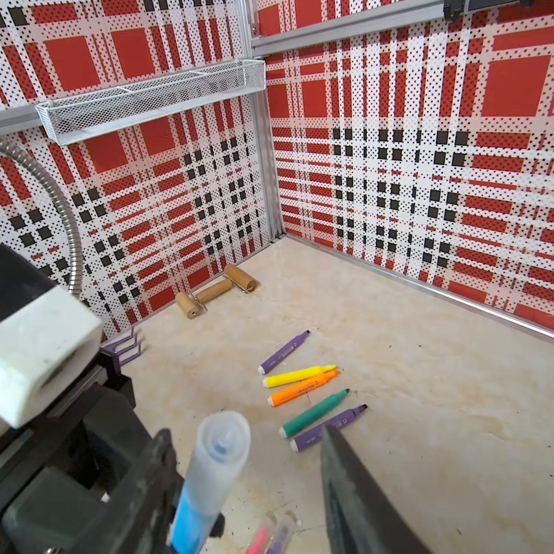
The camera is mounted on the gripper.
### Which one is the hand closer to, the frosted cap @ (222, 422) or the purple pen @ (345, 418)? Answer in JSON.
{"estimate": "frosted cap"}

